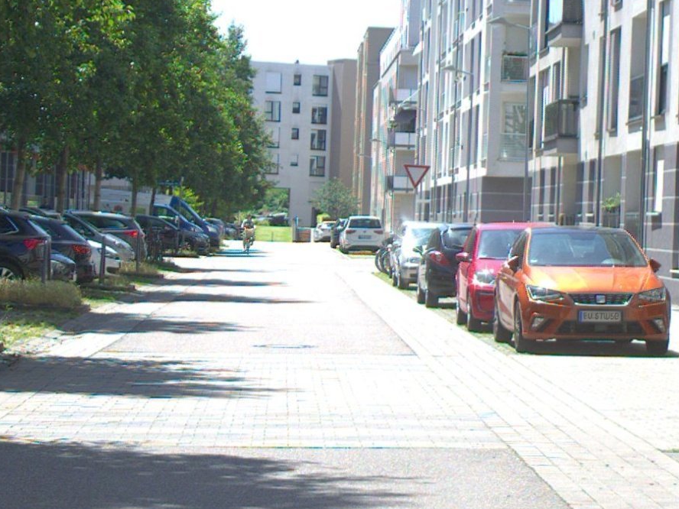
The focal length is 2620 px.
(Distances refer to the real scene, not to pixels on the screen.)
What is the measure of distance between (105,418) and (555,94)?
6089 centimetres

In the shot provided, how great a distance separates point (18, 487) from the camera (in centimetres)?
1438

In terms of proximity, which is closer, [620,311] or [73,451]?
[73,451]

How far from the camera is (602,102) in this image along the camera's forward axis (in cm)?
6532

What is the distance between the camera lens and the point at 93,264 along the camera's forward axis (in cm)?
4482

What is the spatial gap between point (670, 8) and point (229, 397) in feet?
112

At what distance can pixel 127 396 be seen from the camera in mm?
21742

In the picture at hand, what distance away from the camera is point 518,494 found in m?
14.4

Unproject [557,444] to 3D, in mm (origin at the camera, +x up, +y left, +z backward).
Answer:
(-1271, -1473, -17707)

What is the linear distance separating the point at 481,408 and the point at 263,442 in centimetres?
360

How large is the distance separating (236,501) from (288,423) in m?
5.40

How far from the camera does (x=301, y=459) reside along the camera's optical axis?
16322 millimetres

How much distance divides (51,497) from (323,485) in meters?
1.69

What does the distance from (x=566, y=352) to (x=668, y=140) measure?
23896 mm

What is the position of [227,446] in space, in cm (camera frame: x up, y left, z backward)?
(-125, 73, -1719)

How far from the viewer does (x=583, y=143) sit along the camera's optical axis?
2579 inches

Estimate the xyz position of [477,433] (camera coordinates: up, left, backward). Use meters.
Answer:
(-1.25, -0.98, -18.53)

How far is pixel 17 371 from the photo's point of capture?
81.1 feet

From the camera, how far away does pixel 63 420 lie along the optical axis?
19.1 metres
